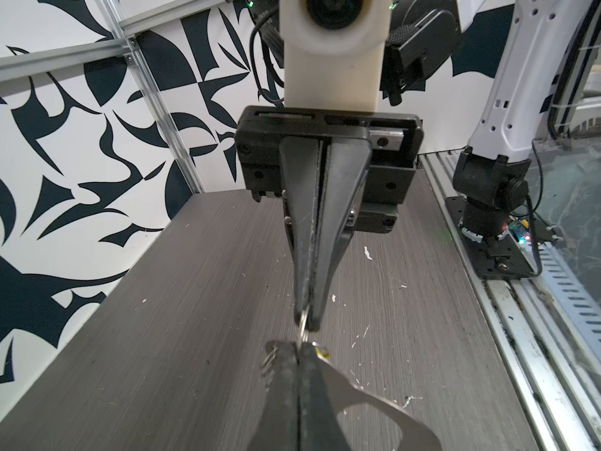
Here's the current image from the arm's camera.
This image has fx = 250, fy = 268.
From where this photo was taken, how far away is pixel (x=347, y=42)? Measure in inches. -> approx. 3.4 in
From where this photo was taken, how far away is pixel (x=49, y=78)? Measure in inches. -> approx. 19.3 in
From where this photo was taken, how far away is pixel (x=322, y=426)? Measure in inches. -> approx. 2.4 in
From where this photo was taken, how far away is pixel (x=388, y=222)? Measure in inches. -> approx. 6.5 in
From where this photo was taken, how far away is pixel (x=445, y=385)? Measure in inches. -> approx. 12.1 in
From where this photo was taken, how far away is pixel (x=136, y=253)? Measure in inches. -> approx. 26.1 in
